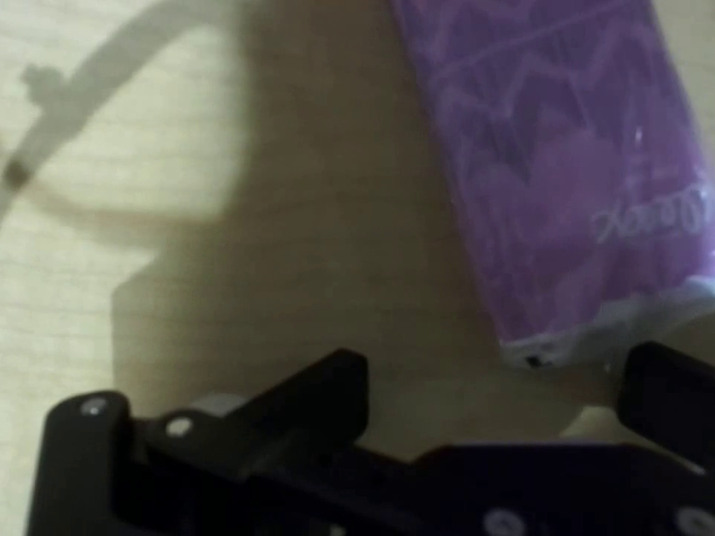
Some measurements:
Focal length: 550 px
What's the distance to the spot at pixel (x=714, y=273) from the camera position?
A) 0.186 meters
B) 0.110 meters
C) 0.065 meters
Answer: B) 0.110 meters
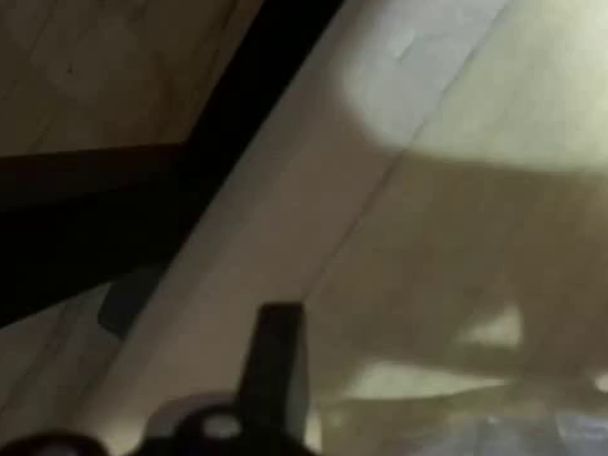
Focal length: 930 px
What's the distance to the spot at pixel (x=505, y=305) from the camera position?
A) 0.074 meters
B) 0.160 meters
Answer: B) 0.160 meters
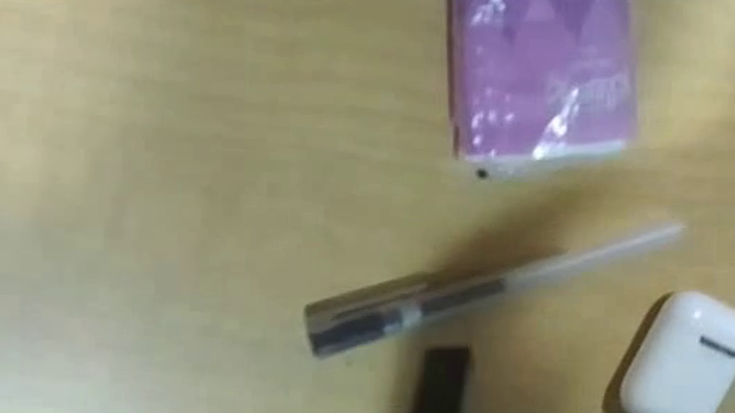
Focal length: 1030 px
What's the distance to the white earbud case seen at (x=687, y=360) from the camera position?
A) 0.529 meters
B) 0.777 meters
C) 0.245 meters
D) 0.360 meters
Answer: D) 0.360 meters
